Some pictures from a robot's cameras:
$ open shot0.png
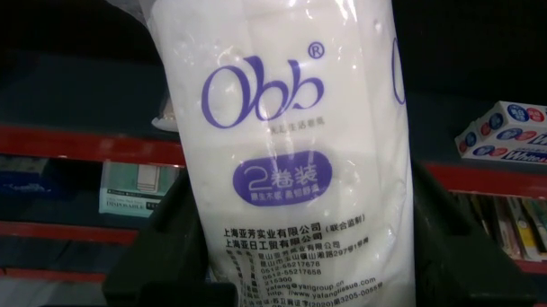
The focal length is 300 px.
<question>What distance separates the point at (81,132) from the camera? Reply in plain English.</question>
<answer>That's 37.6 cm.</answer>
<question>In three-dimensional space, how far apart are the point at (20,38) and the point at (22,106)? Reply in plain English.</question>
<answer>Roughly 13.7 cm.</answer>
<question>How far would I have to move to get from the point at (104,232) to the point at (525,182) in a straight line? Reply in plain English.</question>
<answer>Best guess: 84.4 cm.</answer>
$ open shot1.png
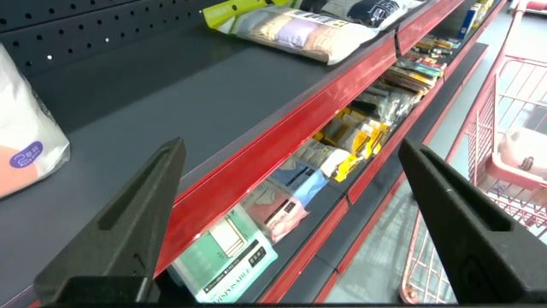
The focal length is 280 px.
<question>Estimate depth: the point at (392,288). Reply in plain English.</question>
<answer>Depth: 105.9 cm.</answer>
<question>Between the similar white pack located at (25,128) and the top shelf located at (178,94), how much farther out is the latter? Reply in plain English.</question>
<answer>Approximately 11.2 cm.</answer>
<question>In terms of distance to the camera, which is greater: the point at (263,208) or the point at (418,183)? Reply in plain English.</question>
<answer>That's the point at (263,208).</answer>
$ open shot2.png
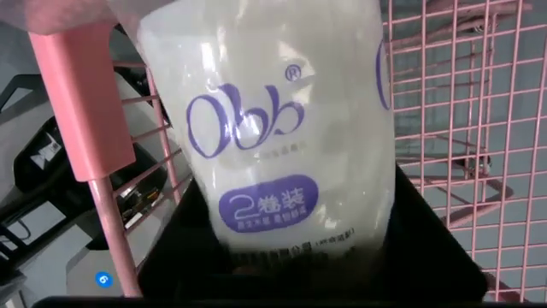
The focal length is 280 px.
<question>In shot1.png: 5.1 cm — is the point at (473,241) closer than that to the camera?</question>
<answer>No.</answer>
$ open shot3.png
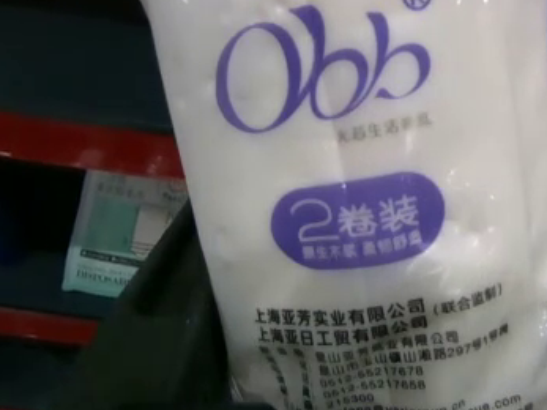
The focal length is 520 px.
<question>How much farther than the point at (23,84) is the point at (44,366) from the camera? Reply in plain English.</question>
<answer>The point at (44,366) is farther by 65.9 cm.</answer>
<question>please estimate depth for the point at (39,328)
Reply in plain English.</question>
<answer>79.7 cm or so.</answer>
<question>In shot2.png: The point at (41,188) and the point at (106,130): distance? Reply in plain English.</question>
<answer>About 71.2 cm apart.</answer>
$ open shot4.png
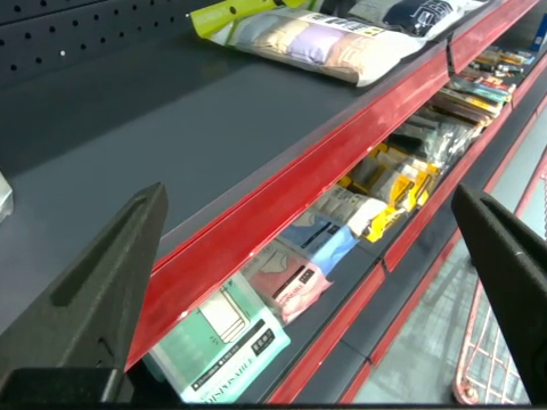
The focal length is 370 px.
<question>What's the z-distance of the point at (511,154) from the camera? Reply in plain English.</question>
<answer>Estimated at 149.0 cm.</answer>
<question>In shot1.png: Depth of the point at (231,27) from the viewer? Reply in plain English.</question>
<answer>Depth: 42.0 cm.</answer>
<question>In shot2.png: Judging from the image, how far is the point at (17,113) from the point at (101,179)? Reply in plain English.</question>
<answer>Straight line: 75.5 cm.</answer>
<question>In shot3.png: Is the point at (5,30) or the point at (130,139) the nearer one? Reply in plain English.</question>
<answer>Going with the point at (130,139).</answer>
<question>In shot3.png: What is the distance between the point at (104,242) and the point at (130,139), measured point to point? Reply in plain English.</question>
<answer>The distance is about 39.9 cm.</answer>
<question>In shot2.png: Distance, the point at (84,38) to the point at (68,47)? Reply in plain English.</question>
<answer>Straight line: 1.1 cm.</answer>
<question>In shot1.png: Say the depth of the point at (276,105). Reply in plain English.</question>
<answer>Depth: 28.6 cm.</answer>
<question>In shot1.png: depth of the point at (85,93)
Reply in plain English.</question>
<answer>It's roughly 33.0 cm from the lens.</answer>
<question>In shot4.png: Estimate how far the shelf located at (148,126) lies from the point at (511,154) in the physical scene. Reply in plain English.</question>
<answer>approx 159.7 cm</answer>
